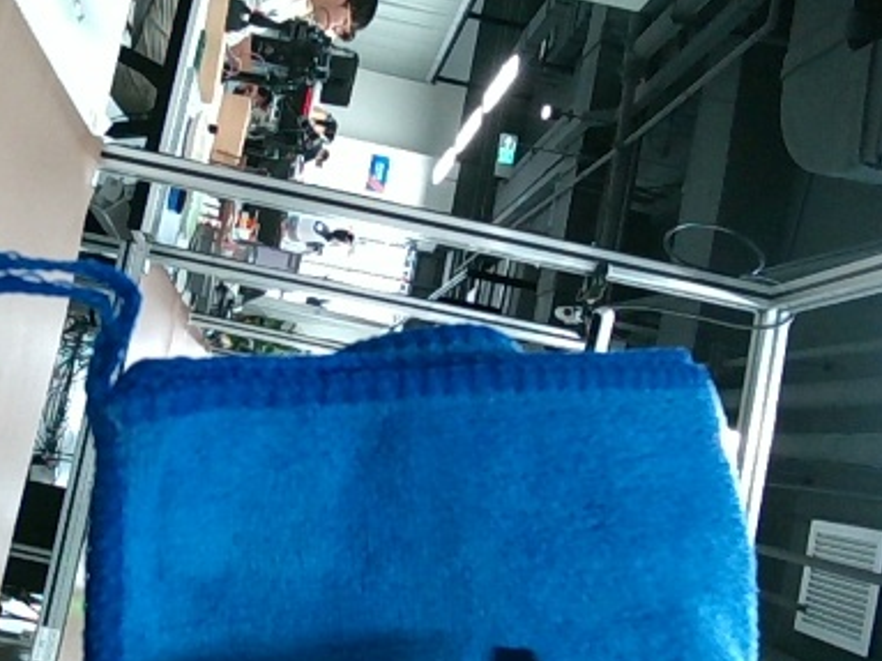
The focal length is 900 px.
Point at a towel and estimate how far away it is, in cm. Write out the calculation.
Position in the image: (422, 613)
Opposite edges: (88, 618), (756, 618)
Size in pixels = 756 - 88 = 668 px
Physical size ≈ 11.3 cm
Depth = focal length * physical size / size in pixels = 900 * 11.3 / 668 = 15.2 cm
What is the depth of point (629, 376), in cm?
15.6
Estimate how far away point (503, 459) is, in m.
0.152
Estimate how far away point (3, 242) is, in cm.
100.8
